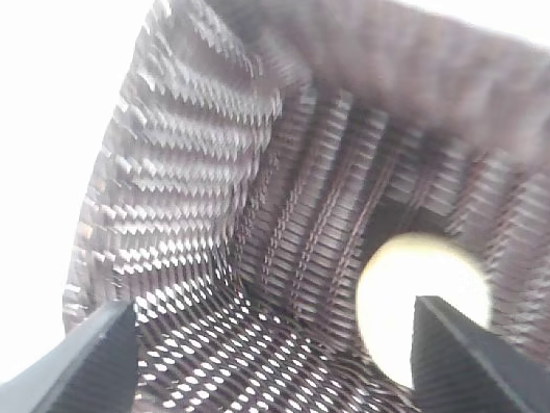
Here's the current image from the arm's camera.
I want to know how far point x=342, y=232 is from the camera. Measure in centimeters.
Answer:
It's 29.6 centimeters away.
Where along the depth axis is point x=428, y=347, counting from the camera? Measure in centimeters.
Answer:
About 11.1 centimeters.
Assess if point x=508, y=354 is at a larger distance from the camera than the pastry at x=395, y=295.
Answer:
no
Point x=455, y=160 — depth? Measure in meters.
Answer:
0.277 meters.
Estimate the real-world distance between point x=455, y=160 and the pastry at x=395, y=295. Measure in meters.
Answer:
Around 0.077 meters.
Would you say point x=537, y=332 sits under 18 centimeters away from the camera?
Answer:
no
